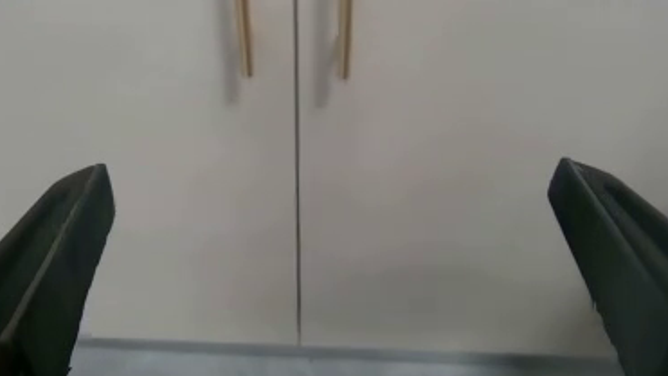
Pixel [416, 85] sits 20 in from the camera.
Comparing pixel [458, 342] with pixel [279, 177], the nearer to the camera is pixel [279, 177].
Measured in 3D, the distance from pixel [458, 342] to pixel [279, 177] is 14 in.
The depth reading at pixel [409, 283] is 27 in.
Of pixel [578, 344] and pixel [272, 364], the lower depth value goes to pixel [578, 344].
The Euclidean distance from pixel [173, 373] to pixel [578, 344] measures 23 in.
